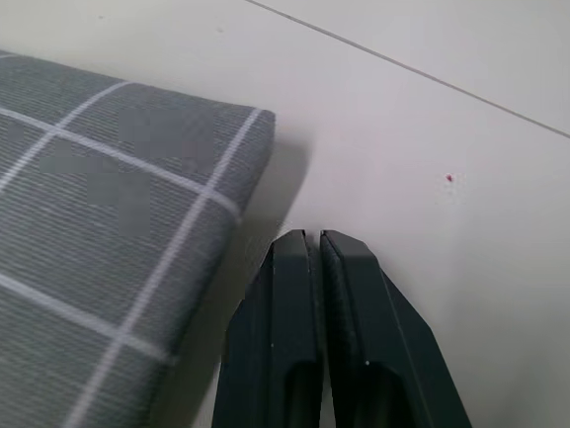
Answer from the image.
Question: camera to the spot at pixel (383, 51) distance pls
A rough figure will do.
Answer: 150 millimeters

Question: Okay, the spot at pixel (394, 293) versus the spot at pixel (71, 64): which one's closer to the camera?
Answer: the spot at pixel (394, 293)

Question: Give the 3D distance separating the spot at pixel (95, 330) and the spot at pixel (383, 51). A rough figure will do.
Answer: 136 millimeters

Question: Which is nearest the camera out of the spot at pixel (95, 330) and the spot at pixel (347, 223)?
Answer: the spot at pixel (95, 330)

Question: Tell me how far it is between the spot at pixel (139, 177) and the spot at pixel (340, 326). A rough figure will do.
Answer: 56 millimeters

Question: I'm trying to tell which is farther from the camera, the spot at pixel (139, 177) or the spot at pixel (340, 326).
Answer: the spot at pixel (139, 177)

